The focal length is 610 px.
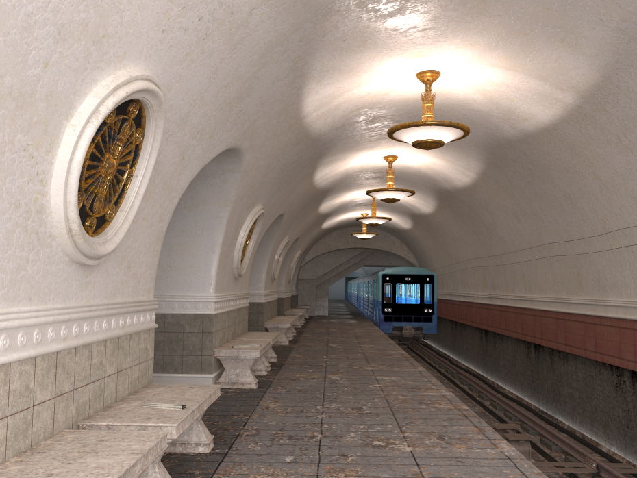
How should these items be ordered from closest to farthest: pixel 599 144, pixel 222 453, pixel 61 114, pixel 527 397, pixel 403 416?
pixel 61 114
pixel 222 453
pixel 403 416
pixel 599 144
pixel 527 397

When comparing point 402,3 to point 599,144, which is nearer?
point 402,3

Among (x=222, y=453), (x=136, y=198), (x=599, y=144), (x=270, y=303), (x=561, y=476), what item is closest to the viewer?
(x=136, y=198)

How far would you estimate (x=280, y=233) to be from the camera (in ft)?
46.3

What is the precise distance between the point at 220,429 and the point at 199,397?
4.15 feet

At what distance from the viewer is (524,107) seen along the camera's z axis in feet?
25.9

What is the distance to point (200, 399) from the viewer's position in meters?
4.52

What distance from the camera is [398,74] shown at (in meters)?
7.46

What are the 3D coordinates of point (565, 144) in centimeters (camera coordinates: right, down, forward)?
(330, -126, 809)

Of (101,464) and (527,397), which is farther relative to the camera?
(527,397)

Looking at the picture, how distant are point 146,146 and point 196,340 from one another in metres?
4.33

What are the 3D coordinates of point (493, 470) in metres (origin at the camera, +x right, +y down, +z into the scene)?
(1.31, 1.73, 4.52)

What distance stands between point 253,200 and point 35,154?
610 centimetres

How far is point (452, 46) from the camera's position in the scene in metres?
6.68

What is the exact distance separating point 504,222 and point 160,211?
29.9 feet

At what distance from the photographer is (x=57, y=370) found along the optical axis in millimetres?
3460

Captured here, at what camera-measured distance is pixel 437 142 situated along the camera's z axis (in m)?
7.29

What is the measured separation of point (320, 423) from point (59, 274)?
3.39 metres

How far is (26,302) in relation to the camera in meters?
3.10

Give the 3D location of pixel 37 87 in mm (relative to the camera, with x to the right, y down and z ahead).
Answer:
(-1278, -690, 2778)

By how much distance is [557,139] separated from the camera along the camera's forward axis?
8.14 metres

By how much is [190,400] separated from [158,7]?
8.88ft

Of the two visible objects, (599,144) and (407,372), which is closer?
(599,144)
